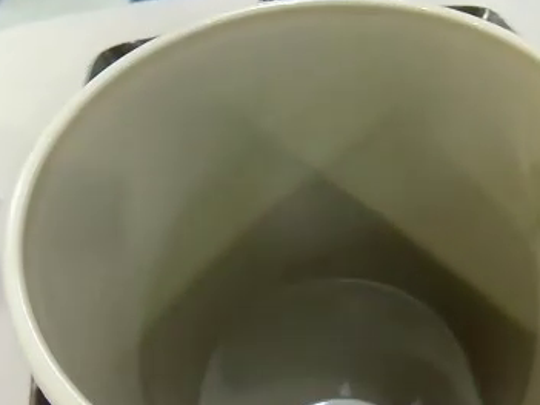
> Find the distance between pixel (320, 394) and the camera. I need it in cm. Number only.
15.7
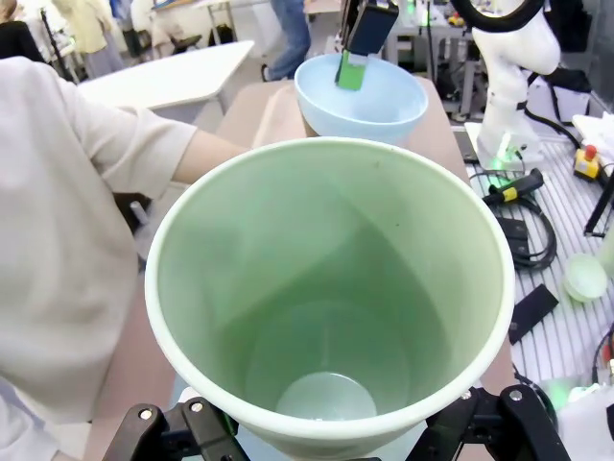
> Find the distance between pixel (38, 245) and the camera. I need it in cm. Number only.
35.0
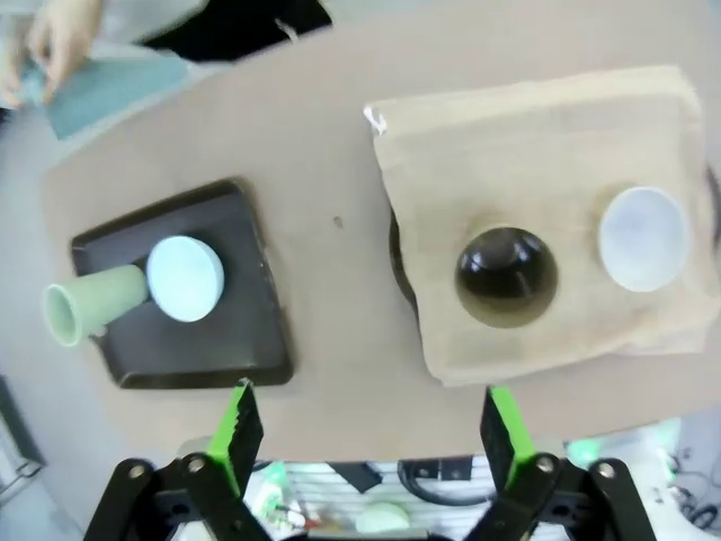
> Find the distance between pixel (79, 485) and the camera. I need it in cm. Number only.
250.2
